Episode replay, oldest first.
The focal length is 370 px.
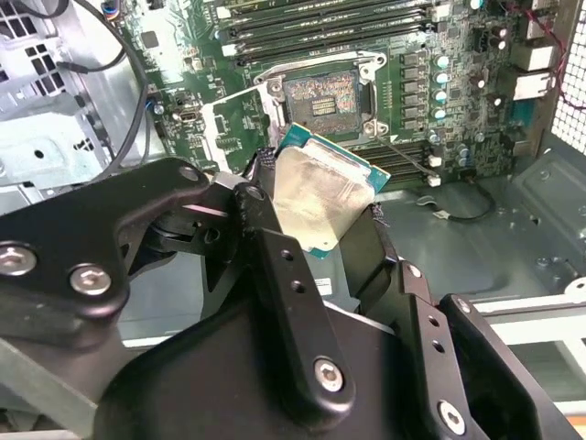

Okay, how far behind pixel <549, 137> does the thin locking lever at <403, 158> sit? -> 5.1 cm.
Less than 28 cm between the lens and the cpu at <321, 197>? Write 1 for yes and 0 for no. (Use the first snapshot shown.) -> 1
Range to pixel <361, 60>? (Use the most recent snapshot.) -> 27.3 cm from the camera.
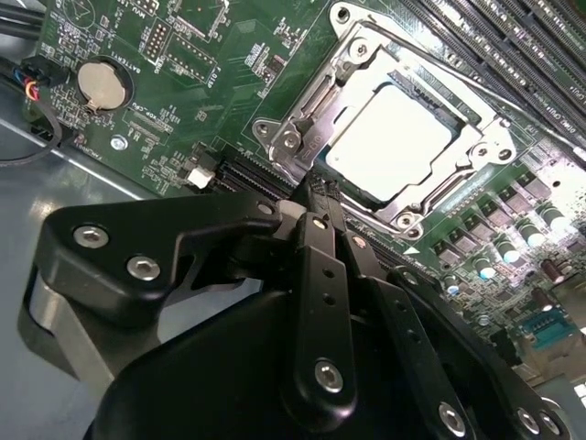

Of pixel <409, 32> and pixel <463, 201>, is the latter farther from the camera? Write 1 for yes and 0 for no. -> 1
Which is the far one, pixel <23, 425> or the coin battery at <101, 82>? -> Pixel <23, 425> is farther.
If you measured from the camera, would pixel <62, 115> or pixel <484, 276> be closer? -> It looks like pixel <62, 115> is nearer.
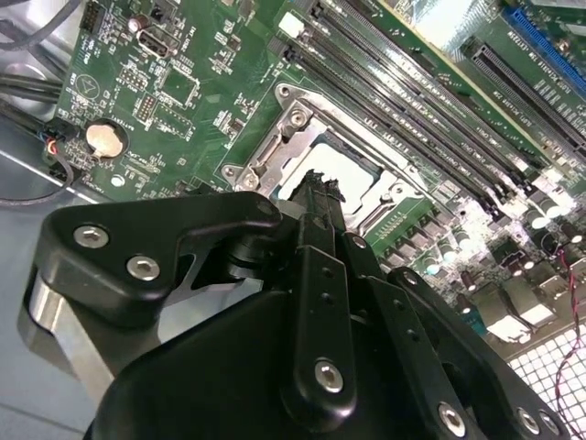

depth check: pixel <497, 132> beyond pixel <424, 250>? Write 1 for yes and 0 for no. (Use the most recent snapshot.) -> 0
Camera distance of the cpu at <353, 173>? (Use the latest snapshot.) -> Estimated at 19.6 cm.
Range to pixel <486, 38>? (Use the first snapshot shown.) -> Somewhere near 25.7 cm.
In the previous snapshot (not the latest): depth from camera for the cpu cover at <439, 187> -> I'd estimate 16.7 cm.
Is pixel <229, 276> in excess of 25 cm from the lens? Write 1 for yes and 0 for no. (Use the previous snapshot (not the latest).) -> 0
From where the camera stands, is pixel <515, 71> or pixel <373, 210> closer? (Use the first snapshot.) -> Pixel <373, 210> is nearer the lens.
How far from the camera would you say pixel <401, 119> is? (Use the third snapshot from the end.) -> 30.0 cm or so.
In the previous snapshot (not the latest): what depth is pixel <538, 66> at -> Roughly 13.9 cm.
